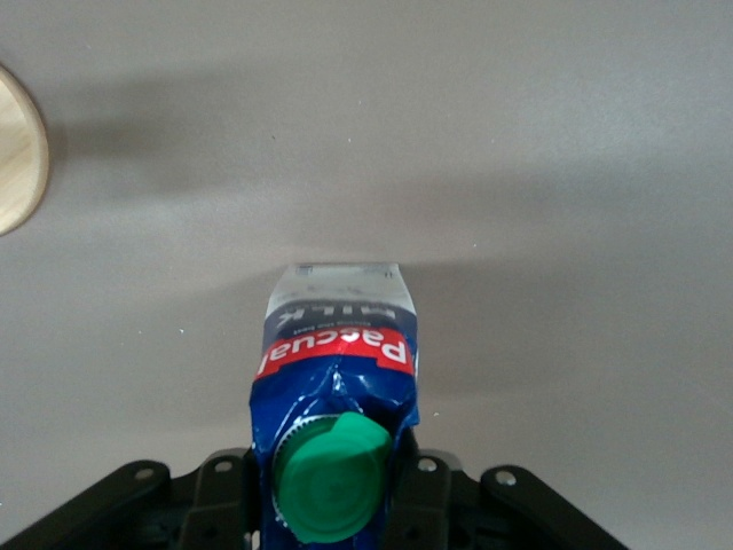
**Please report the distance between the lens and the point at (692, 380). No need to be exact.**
0.33 metres

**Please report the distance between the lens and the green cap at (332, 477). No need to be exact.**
0.12 metres

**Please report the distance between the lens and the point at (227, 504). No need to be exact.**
0.09 metres

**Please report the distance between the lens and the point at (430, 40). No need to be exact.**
0.28 metres

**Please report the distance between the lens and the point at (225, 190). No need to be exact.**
0.30 metres

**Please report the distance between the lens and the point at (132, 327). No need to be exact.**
0.32 metres

